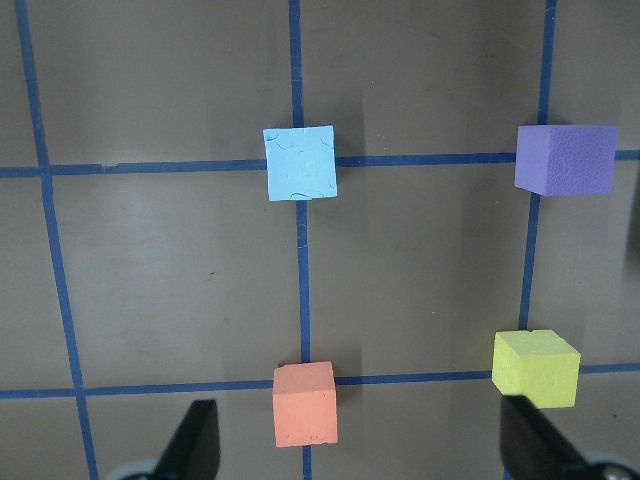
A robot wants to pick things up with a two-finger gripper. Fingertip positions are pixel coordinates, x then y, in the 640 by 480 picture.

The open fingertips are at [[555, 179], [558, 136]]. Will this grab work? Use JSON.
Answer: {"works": false, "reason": "too_narrow"}

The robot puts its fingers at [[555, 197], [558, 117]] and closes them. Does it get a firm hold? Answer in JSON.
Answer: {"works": true}

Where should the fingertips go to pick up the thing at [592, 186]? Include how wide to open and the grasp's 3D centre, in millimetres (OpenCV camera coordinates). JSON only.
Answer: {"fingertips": [[558, 201], [567, 113]], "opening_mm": 80, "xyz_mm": [223, -76, 430]}

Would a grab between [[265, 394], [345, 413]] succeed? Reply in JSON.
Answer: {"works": true}

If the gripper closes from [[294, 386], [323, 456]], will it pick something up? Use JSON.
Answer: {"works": false, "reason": "finger_hits_object"}

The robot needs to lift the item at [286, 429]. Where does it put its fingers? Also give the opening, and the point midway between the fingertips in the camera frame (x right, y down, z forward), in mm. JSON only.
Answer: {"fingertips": [[265, 404], [344, 398]], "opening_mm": 82, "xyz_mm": [-18, 167, 481]}

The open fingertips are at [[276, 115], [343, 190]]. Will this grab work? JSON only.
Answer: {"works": true}

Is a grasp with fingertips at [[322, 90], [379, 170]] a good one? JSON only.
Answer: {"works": false, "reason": "slips"}

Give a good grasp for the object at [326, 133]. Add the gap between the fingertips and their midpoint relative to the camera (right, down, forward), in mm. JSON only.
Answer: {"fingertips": [[257, 164], [344, 158]], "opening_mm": 79, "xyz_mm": [-19, -71, 423]}

